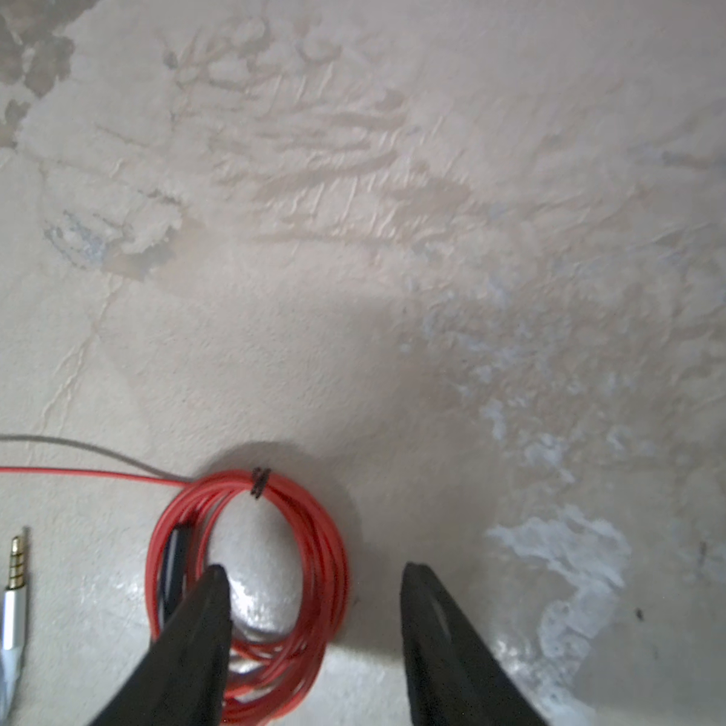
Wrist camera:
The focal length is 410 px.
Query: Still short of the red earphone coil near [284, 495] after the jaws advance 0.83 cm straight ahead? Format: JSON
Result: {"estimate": true}
